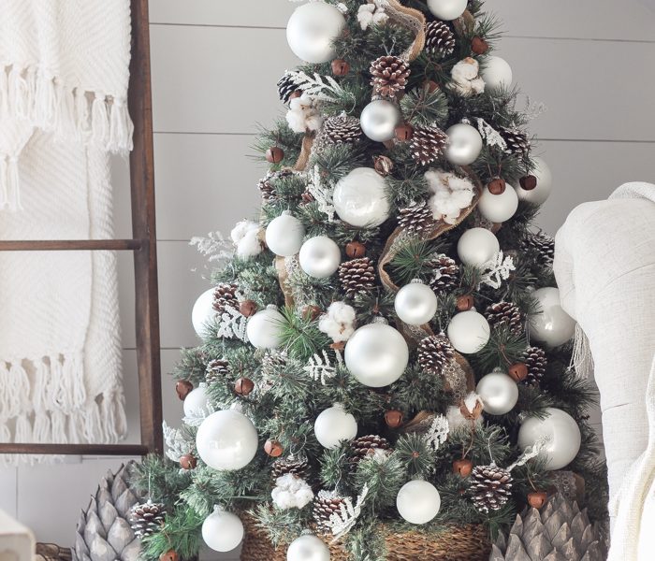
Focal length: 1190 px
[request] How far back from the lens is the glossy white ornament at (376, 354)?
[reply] About 185.9 cm
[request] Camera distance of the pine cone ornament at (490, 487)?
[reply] About 186.5 cm
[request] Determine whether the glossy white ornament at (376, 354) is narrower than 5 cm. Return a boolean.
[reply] False
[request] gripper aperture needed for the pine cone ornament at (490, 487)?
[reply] About 6.4 cm
